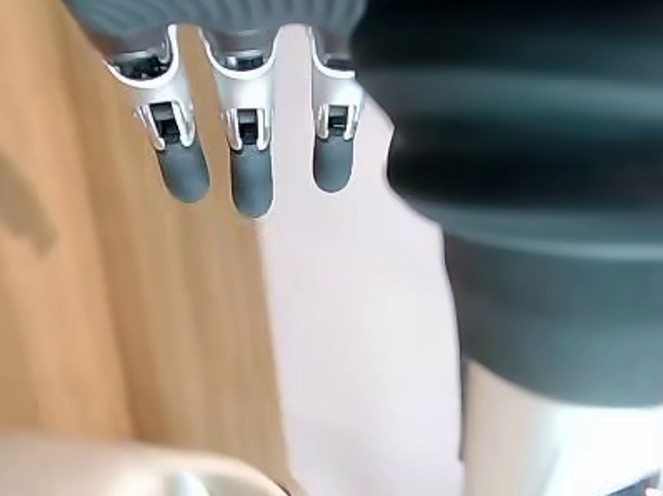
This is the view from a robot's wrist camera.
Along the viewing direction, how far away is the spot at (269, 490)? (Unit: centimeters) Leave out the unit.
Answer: 16.2
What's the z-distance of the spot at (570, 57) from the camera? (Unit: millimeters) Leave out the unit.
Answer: 55
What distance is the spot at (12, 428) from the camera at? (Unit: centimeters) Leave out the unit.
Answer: 10.1
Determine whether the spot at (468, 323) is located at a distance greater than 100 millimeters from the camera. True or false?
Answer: false
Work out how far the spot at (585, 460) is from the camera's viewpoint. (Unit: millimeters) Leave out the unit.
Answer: 64
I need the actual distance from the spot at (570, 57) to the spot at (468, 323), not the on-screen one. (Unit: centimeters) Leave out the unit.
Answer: 3.4
